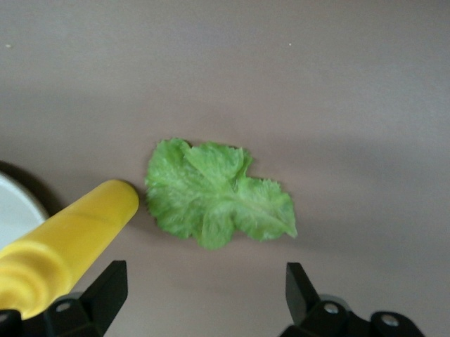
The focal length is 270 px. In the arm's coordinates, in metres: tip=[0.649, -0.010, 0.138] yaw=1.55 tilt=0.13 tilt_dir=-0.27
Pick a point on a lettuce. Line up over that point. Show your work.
Lettuce: at (214, 200)
Spot straight below the gripper: (218, 200)
Offset right in the picture ≈ -0.004 m
Offset up in the picture ≈ 0.001 m
Picture right, in the arm's axes = (cos(yaw), sin(yaw)) = (cos(1.55), sin(1.55)) = (0.021, 1.000)
Picture up, in the arm's axes = (-sin(yaw), cos(yaw)) = (-1.000, 0.021)
Move = offset right × picture right + offset up × picture up = -0.004 × (0.021, 1.000) + 0.001 × (-1.000, 0.021) = (-0.001, -0.004) m
Goal = tip + move = (0.649, -0.010) + (-0.001, -0.004) = (0.648, -0.014) m
Distance to move = √((-0.001)² + (-0.004)²) = 0.004 m
Lined up before moving (within 0.02 m)? 0.004 < 0.02, so yes
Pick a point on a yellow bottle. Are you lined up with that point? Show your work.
Yellow bottle: at (67, 242)
Spot straight below the gripper: (218, 200)
Offset right in the picture ≈ -0.092 m
Offset up in the picture ≈ 0.010 m (measured in the arm's xy plane; from this camera angle, the point appears below the landing spot)
Picture right, in the arm's axes = (cos(yaw), sin(yaw)) = (cos(1.55), sin(1.55)) = (0.021, 1.000)
Picture up, in the arm's axes = (-sin(yaw), cos(yaw)) = (-1.000, 0.021)
Move = offset right × picture right + offset up × picture up = -0.092 × (0.021, 1.000) + 0.010 × (-1.000, 0.021) = (-0.012, -0.092) m
Goal = tip + move = (0.649, -0.010) + (-0.012, -0.092) = (0.637, -0.102) m
Distance to move = √((-0.012)² + (-0.092)²) = 0.093 m
Lined up (within 0.02 m)? 0.093 ≥ 0.02, so no
